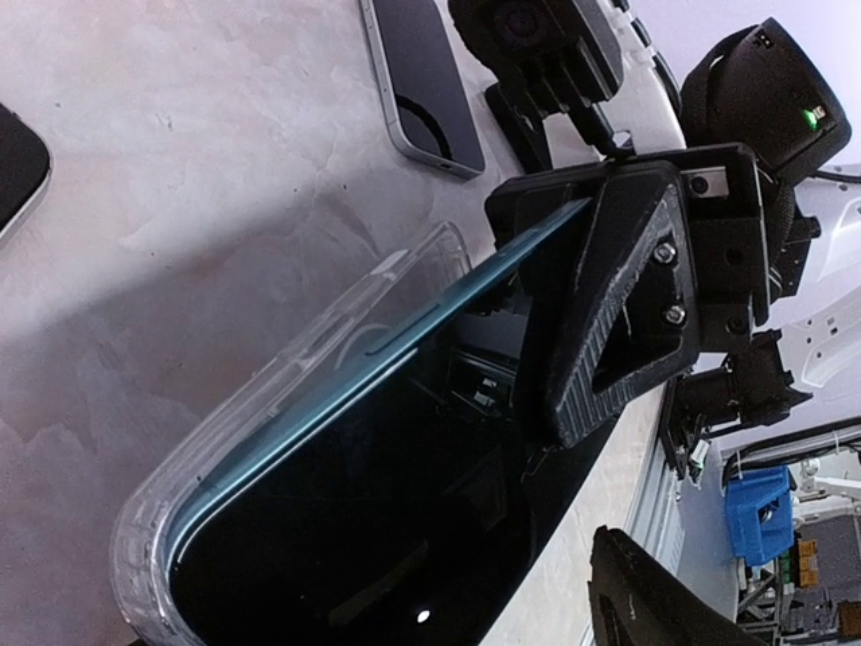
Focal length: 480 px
How far am I from the phone at column 425, row 106, measured at the fingertips (cm)? A rough figure will do. Leave out the unit.
=> 21
